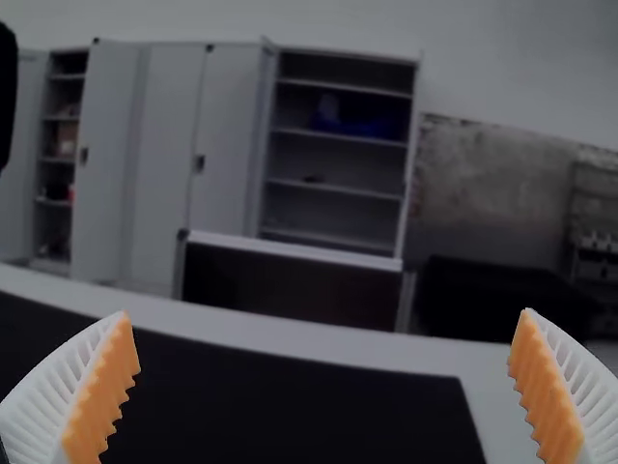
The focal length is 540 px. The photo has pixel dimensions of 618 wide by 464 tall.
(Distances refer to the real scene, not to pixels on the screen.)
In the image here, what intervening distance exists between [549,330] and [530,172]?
404.9 cm

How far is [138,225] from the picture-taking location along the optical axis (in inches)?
149.70

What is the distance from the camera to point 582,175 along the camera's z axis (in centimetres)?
371.1

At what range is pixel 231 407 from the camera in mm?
695

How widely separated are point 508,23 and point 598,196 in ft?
5.10

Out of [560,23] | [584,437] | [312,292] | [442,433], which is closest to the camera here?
[584,437]

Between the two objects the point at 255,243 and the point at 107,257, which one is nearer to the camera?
the point at 255,243

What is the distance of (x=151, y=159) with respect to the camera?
3709 mm

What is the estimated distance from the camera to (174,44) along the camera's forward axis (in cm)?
355.4

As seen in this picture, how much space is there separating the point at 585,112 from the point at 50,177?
177.26 inches

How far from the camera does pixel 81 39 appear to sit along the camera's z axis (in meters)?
4.02

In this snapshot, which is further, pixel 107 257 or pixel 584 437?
pixel 107 257

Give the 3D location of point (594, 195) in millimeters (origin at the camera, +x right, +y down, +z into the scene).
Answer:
(2226, -370, 3713)

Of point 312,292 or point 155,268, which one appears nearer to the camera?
point 312,292

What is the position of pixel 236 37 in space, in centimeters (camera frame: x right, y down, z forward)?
(-63.0, -161.4, 390.0)

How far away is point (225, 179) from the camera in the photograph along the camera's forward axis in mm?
3618

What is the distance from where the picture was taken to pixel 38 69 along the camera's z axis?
3620mm

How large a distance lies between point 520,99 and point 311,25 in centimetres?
171.6

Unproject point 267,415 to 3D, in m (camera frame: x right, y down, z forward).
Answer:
(-0.065, 0.234, 0.690)

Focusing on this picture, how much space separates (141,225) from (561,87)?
3431 millimetres

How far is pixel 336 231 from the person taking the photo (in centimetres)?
392.1

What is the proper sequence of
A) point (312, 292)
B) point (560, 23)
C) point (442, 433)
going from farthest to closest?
point (560, 23)
point (312, 292)
point (442, 433)

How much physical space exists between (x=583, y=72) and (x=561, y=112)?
429mm
